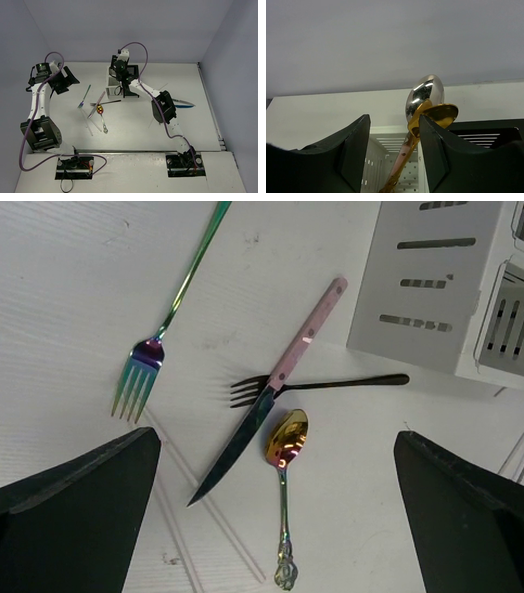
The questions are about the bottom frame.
Before grasping the black fork at (325, 384), does the gripper need to go left? Answer yes or no.
Answer:
no
whats the distance gripper tips -> the rainbow handle at (285, 511)
Roughly is fine.
Answer:
Close to 0.28 metres.
What is the distance between the camera and the iridescent teal fork at (184, 286)? Roughly is fine.
Answer:
Depth: 0.31 metres.
Lateral offset direction of the iridescent teal fork at (184, 286) relative to the TCP: left or right?
Answer:
Left, that's it.
State the distance between the gripper fingertips and the white slotted caddy at (439, 253). Roughly is fine.
Answer:
0.24 metres away.
